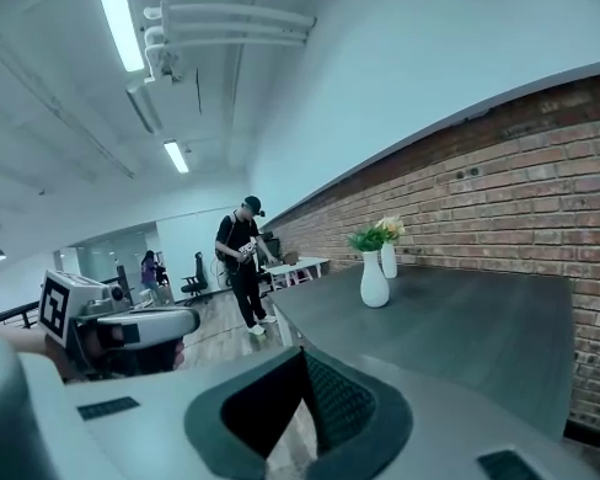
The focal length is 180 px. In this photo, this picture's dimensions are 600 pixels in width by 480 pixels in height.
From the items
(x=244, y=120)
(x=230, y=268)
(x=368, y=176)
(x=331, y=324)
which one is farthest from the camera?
(x=244, y=120)

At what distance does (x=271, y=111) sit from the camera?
2.320 meters

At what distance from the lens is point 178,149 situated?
267.8 centimetres

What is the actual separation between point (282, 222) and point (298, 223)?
2.252 ft

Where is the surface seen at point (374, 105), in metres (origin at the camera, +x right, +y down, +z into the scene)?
(0.407, -0.760, 0.882)

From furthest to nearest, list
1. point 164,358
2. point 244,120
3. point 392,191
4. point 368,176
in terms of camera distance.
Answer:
point 244,120
point 368,176
point 392,191
point 164,358

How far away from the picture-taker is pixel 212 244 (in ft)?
13.690

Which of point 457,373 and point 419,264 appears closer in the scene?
point 457,373

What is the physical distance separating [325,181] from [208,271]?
12.186ft

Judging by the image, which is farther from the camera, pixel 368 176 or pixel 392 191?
pixel 368 176

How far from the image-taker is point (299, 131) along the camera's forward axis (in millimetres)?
1730

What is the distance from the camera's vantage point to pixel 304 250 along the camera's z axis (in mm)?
2544

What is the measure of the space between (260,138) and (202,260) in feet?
9.640

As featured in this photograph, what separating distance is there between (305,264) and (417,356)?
167.1 cm

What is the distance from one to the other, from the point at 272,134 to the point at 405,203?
213.8cm

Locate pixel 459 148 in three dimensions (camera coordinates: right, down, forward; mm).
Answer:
(719, -435, 648)

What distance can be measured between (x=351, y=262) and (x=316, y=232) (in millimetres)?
644

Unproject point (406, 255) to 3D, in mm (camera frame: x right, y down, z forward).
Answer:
(661, 87, 1051)

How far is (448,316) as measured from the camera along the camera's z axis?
1.395ft

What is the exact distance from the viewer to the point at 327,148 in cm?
137.7

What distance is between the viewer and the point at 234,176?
4.440 metres

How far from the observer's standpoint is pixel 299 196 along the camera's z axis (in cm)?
201.6

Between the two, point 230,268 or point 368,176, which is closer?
point 368,176
